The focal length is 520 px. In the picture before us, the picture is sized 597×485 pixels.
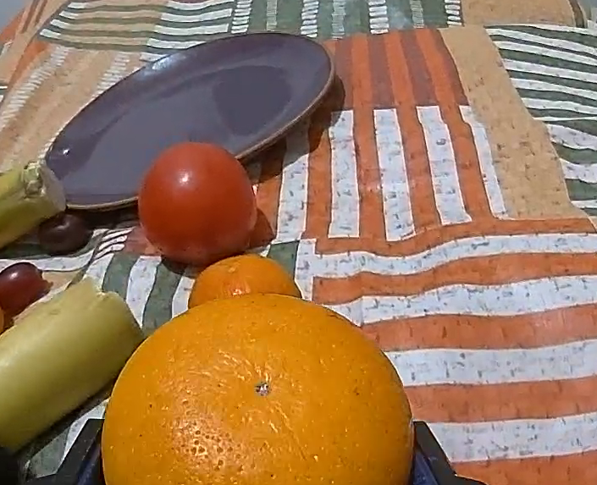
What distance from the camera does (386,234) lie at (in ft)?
0.690

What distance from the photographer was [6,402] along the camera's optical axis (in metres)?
0.144

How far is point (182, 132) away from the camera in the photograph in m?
0.302

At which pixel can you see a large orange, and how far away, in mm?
(260, 442), 79 mm

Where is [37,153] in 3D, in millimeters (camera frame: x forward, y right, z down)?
(344, -187, -69)

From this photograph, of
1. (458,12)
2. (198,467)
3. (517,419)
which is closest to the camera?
(198,467)

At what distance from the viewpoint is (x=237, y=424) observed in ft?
0.264

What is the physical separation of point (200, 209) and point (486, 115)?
16.7cm

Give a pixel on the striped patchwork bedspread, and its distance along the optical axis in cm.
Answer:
(522,268), 17.2 cm

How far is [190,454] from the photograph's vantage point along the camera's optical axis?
7.9cm

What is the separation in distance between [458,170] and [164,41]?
1.153 feet

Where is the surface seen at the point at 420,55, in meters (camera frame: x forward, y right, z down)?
(0.324, 0.081, -0.124)

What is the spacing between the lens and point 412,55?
1.073 ft

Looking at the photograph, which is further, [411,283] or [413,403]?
[411,283]

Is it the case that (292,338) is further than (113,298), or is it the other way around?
(113,298)

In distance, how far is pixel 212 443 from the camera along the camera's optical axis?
3.12 inches

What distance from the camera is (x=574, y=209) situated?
0.203 meters

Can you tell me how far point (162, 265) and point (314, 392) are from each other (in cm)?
13.8

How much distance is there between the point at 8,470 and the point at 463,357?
14.7 cm
